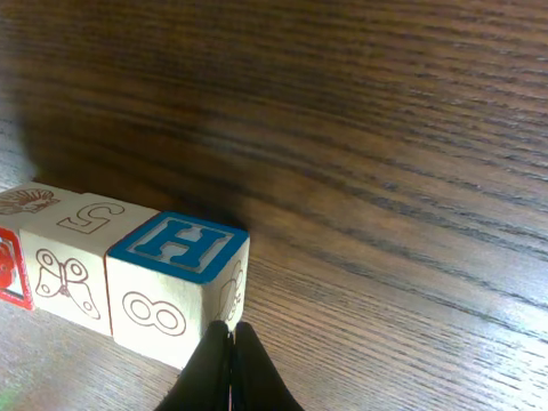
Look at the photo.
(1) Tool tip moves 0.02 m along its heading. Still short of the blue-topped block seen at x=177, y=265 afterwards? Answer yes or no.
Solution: no
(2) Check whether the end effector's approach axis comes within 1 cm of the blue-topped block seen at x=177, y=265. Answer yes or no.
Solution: no
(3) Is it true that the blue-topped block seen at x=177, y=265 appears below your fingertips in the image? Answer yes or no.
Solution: no
